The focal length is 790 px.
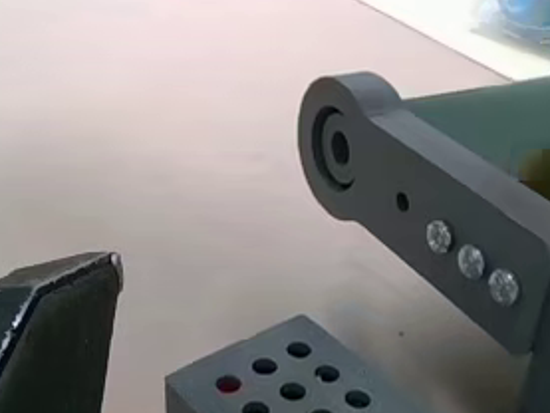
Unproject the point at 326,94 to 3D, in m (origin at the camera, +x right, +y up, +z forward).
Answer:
(0.014, 0.029, 0.206)

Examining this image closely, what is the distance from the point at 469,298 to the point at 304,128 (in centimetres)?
7.5

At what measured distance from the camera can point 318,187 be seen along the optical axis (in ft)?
0.709

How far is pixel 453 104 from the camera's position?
21.7cm

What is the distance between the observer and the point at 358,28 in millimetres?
498

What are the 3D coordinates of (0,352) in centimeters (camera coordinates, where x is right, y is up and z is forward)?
(-2.3, -1.3, 6.8)

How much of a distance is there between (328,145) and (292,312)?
0.188ft

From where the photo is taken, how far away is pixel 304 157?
0.221 m

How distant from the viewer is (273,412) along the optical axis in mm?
160

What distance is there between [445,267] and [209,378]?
5.7 cm

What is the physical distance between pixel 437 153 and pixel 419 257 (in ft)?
0.081

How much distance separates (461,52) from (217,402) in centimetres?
34.8

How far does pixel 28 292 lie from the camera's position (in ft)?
0.253

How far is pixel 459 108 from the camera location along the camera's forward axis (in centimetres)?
21.5

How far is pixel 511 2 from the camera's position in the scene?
18.52 inches

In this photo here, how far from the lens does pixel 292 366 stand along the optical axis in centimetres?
17.3

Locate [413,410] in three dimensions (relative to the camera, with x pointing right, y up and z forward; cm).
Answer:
(2.9, -4.3, 16.1)
